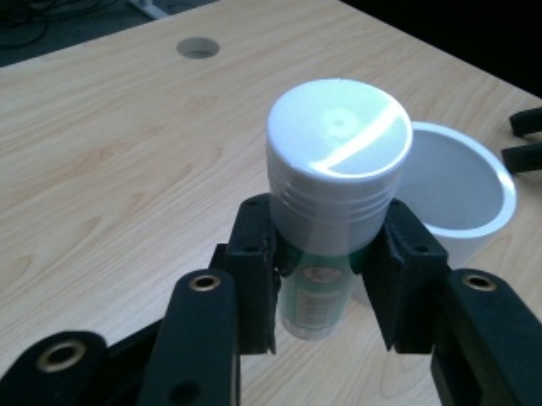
**Question:** Tell me how far it is between the cup located at (x=453, y=192) and the small bottle located at (x=329, y=210). In cm, please. Round it.
**Answer:** Approximately 20 centimetres.

**Question:** i need the depth for the cup located at (x=453, y=192)
In cm, please. Round it.
**Answer:** Approximately 23 centimetres.

**Question:** Is the camera more than 67 centimetres away from the spot at pixel (x=439, y=110)?
**Answer:** No.

**Question:** does the small bottle located at (x=329, y=210) sit closer to the lens than the spot at pixel (x=12, y=126) does
**Answer:** Yes.

**Question:** How much further from the camera does the spot at pixel (x=34, y=31) appear to be than the spot at pixel (x=21, y=254) in cm? Round it.
**Answer:** Approximately 137 centimetres.

**Question:** Which has the lower depth value, the spot at pixel (x=373, y=76) or the spot at pixel (x=520, y=205)?
**Answer:** The spot at pixel (x=520, y=205).

**Question:** Tell me the distance from the camera to the spot at pixel (x=310, y=43). In cm, please. Round it.
**Answer:** Approximately 46 centimetres.

